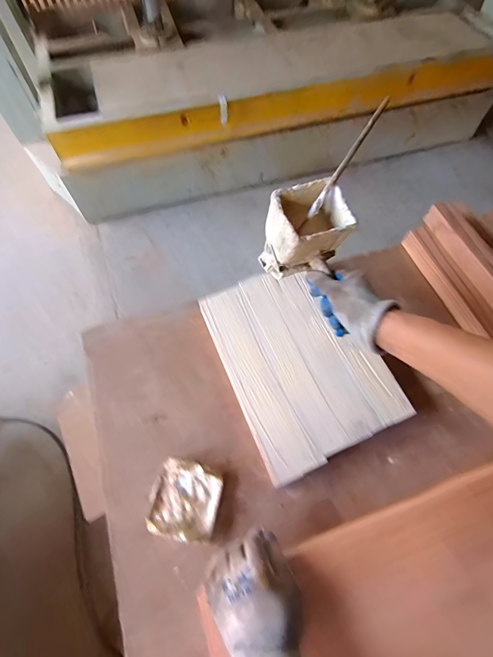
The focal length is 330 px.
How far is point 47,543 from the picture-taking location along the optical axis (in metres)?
1.326

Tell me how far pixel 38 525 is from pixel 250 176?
193.0 centimetres

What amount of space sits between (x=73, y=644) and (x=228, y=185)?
6.957ft

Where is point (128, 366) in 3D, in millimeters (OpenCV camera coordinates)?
(-238, 76, 658)

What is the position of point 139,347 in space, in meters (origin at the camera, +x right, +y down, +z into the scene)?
(-0.223, 0.040, 0.682)

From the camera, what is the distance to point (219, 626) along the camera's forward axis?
1.308 feet

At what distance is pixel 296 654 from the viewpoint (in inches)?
14.90

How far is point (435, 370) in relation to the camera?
15.60 inches

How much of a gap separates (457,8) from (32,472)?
9.367ft

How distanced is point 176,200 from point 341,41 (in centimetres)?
109.3

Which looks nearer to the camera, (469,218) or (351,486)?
(351,486)

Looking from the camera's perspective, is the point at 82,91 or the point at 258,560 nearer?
the point at 258,560

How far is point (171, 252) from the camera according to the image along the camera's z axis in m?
1.699

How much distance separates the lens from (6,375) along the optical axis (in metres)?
1.500

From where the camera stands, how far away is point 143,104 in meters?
1.562

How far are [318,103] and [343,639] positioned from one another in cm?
193.1

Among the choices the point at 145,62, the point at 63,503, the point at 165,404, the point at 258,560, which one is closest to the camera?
the point at 258,560

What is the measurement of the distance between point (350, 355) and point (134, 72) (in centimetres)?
170.6

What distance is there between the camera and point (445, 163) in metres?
1.837

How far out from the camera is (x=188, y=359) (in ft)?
2.232

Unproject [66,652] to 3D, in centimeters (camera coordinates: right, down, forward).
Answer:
(-65.7, 118.5, 119.3)

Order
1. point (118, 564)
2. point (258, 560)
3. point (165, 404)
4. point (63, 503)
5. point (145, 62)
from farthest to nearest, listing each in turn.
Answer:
point (145, 62), point (63, 503), point (165, 404), point (118, 564), point (258, 560)

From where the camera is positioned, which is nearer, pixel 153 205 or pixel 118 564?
pixel 118 564
